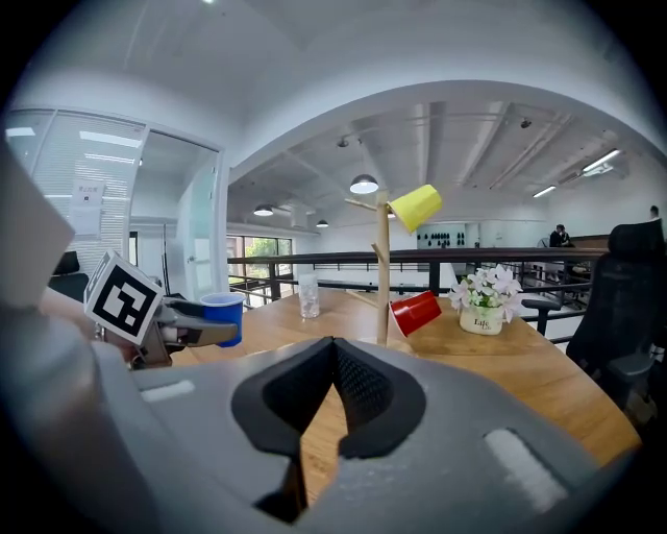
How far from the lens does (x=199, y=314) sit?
199mm

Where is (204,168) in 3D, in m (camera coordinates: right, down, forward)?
(-1.561, -1.108, 1.411)

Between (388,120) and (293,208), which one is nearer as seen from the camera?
(388,120)

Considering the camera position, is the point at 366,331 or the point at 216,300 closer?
the point at 216,300

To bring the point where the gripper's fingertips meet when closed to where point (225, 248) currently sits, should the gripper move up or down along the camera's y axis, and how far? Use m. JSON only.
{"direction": "up", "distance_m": 0.188}

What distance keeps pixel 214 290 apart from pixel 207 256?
0.416m

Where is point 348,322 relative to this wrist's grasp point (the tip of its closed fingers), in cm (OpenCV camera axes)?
(5.4, 14.9, 37.8)

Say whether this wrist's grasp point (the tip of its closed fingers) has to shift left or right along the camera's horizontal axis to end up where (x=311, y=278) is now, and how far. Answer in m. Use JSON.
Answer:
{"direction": "left", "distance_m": 0.072}

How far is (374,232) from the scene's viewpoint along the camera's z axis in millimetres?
6688

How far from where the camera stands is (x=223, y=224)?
1602mm

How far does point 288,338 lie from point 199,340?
0.280 m

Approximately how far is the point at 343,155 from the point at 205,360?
447.4 cm

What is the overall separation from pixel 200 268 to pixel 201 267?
4.0 cm

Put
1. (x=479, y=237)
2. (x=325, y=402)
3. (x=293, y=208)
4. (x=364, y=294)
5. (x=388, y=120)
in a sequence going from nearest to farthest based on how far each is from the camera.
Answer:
(x=325, y=402) → (x=364, y=294) → (x=388, y=120) → (x=293, y=208) → (x=479, y=237)

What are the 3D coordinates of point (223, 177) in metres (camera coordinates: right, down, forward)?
(-1.330, -0.990, 1.531)

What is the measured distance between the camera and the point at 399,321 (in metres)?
0.241

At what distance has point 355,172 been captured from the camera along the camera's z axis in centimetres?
449.8

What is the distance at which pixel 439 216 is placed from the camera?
5.479m

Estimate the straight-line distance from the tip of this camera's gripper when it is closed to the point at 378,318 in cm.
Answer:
21.3

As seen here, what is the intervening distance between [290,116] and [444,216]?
6412mm

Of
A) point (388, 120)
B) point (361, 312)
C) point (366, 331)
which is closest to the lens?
point (366, 331)

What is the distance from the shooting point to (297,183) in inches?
190.58

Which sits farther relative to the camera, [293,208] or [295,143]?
[293,208]

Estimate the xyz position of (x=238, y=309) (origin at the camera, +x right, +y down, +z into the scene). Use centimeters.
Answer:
(-14.3, 7.3, 20.7)

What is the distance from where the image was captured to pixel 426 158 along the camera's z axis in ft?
11.538

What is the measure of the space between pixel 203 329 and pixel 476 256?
1.068 m

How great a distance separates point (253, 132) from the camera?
1.456m
